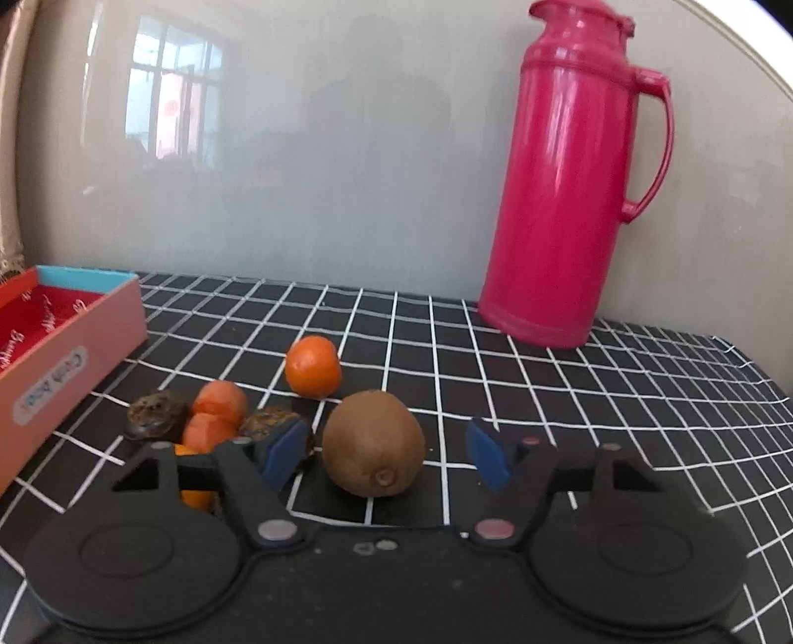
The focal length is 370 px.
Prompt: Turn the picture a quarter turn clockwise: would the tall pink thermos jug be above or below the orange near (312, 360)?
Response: below

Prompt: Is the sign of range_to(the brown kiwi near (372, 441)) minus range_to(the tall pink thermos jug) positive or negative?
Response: negative

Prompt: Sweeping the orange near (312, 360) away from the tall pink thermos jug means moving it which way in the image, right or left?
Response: left

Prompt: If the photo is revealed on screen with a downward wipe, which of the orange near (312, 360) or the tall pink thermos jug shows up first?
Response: the tall pink thermos jug

